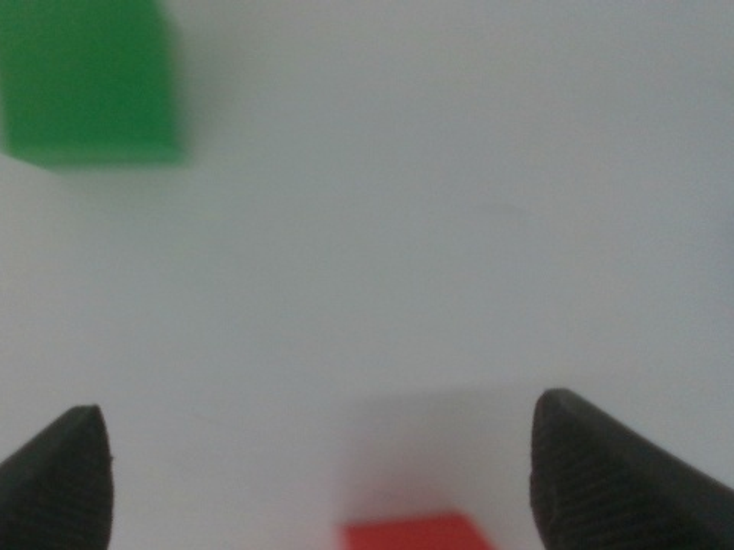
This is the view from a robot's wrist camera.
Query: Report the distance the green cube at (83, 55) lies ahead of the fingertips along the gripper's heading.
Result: 11.7 cm
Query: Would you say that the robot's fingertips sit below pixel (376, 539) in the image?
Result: No
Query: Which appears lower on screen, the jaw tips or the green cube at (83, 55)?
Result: The jaw tips
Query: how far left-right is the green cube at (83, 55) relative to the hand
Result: Left 7.0 cm
